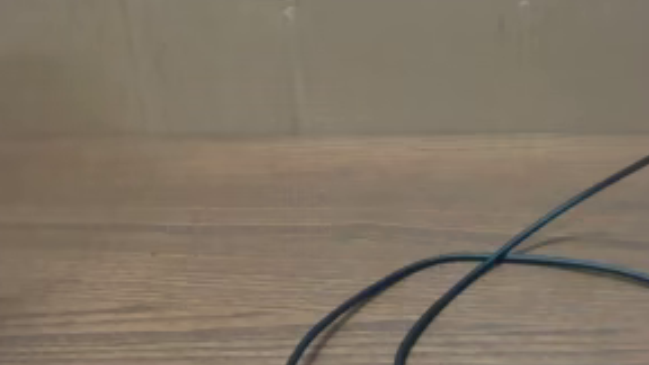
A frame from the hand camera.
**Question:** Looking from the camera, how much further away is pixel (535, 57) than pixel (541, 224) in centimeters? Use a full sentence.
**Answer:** With pixel (541, 224) set to zero depth, pixel (535, 57) sits at 11.0 centimeters.

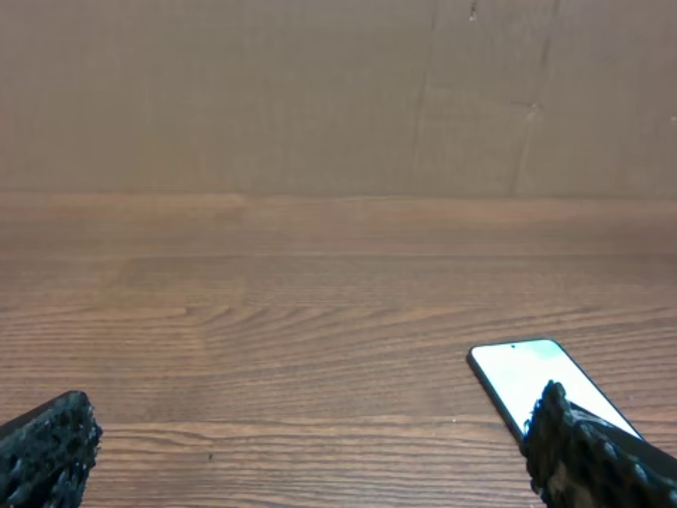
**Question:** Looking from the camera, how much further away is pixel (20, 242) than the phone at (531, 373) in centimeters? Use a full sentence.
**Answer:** With the phone at (531, 373) set to zero depth, pixel (20, 242) sits at 14.0 centimeters.

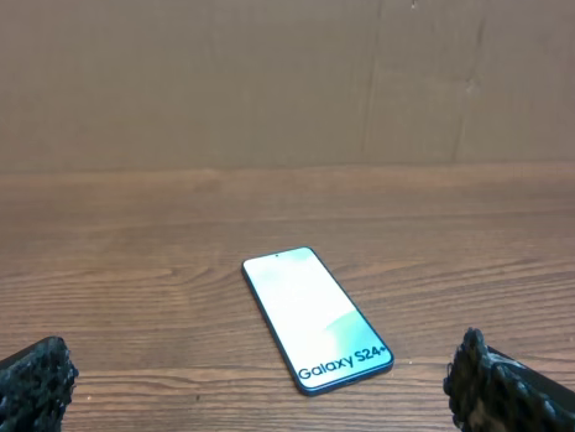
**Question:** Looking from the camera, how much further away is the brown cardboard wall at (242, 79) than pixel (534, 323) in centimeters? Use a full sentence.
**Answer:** With pixel (534, 323) set to zero depth, the brown cardboard wall at (242, 79) sits at 22.0 centimeters.

